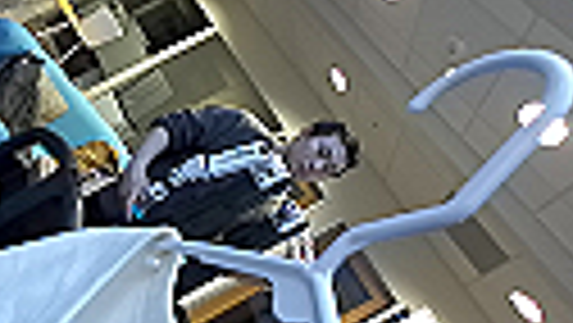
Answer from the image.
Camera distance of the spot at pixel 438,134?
I'd estimate 3.01 m.

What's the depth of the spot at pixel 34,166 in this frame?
Its depth is about 0.90 m.

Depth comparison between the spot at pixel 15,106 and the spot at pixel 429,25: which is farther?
The farther one is the spot at pixel 429,25.

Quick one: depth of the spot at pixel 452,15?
Around 2.52 m.

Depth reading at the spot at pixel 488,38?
2.40 m or so.

